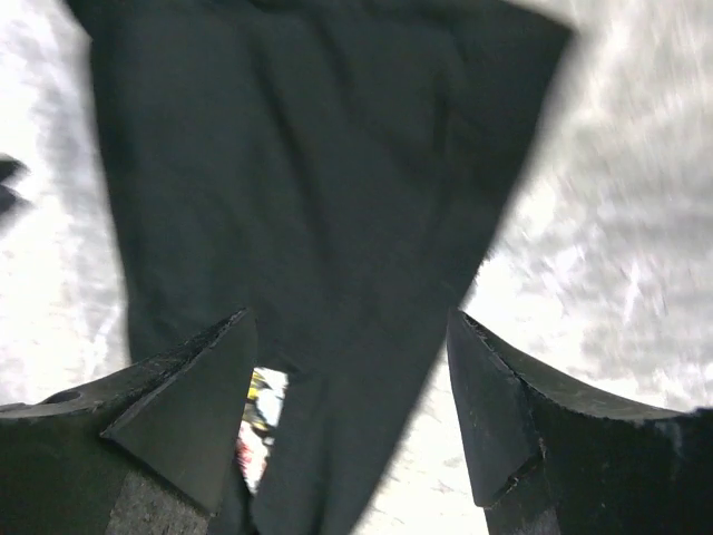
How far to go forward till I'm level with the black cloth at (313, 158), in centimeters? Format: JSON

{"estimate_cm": 10.8}

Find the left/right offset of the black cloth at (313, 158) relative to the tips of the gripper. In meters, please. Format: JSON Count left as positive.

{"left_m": 0.023}

